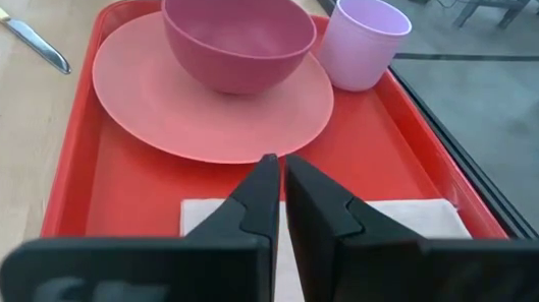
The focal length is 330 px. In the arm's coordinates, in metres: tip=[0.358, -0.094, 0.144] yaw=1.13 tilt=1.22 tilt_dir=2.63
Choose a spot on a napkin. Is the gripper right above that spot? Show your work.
Napkin: pixel (429, 216)
Spot straight below the gripper: below the picture
Error right in the picture ~ 0.170 m
Error up in the picture ~ 0.087 m
Picture right, in the arm's axes = (cos(yaw), sin(yaw)) = (cos(1.13), sin(1.13)) = (0.427, 0.904)
Picture up, in the arm's axes = (-sin(yaw), cos(yaw)) = (-0.904, 0.427)
Move = error right * picture right + error up * picture up = 0.170 * (0.427, 0.904) + 0.087 * (-0.904, 0.427) = (-0.006, 0.191) m
New position = tip + move = (0.358, -0.094) + (-0.006, 0.191) = (0.352, 0.097) m
Length of the move = sqrt((-0.006)**2 + 0.191**2) = 0.191 m
Lined up (within 0.02 m)? 0.191 >= 0.02, so no
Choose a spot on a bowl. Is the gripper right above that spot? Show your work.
Bowl: pixel (240, 33)
Spot straight below the gripper: below the picture
Error right in the picture ~ -0.007 m
Error up in the picture ~ 0.280 m
Picture right, in the arm's axes = (cos(yaw), sin(yaw)) = (cos(1.13), sin(1.13)) = (0.427, 0.904)
Picture up, in the arm's axes = (-sin(yaw), cos(yaw)) = (-0.904, 0.427)
Move = error right * picture right + error up * picture up = -0.007 * (0.427, 0.904) + 0.280 * (-0.904, 0.427) = (-0.256, 0.113) m
New position = tip + move = (0.358, -0.094) + (-0.256, 0.113) = (0.102, 0.019) m
Length of the move = sqrt((-0.256)**2 + 0.113**2) = 0.280 m
Lined up (within 0.02 m)? 0.280 >= 0.02, so no
